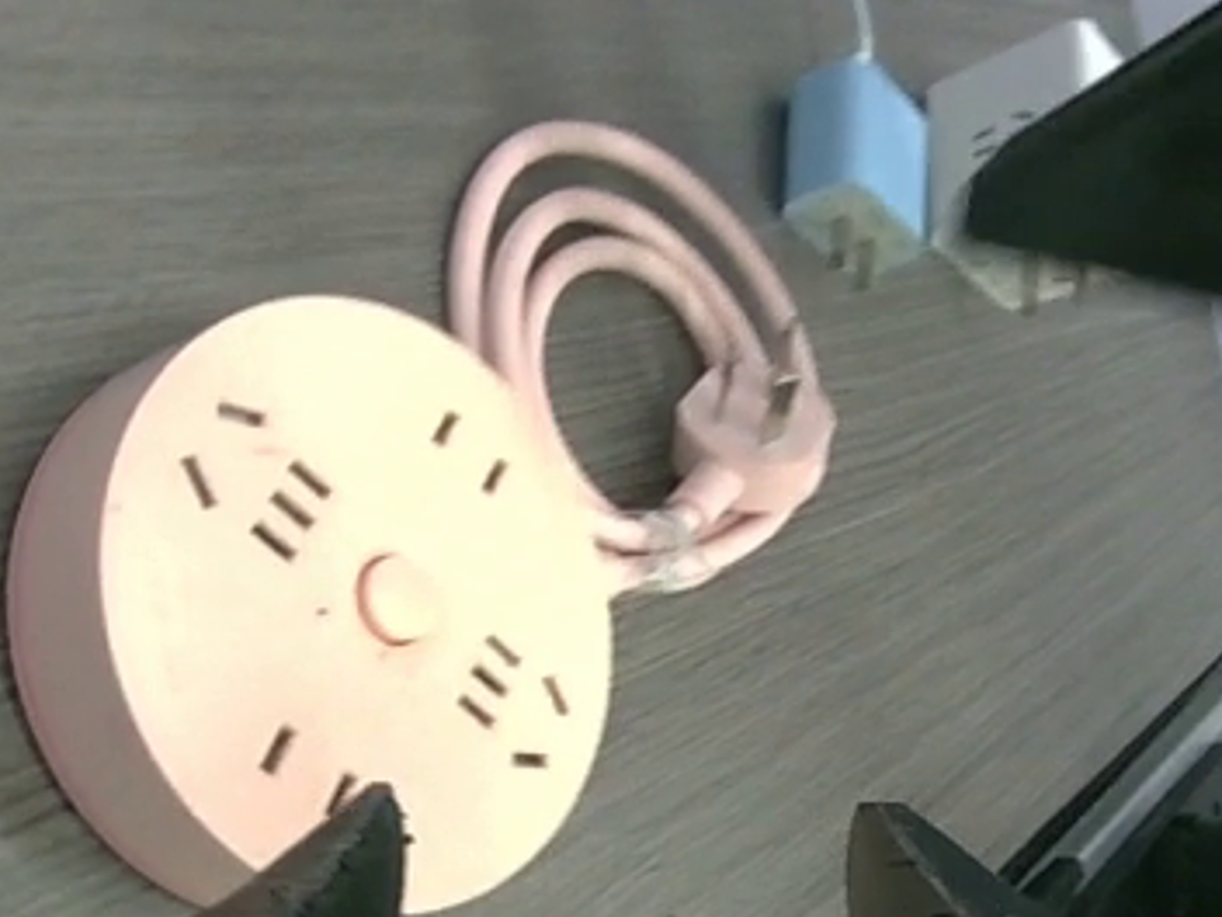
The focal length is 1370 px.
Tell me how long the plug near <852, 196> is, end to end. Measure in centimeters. 5.8
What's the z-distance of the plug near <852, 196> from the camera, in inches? 14.6
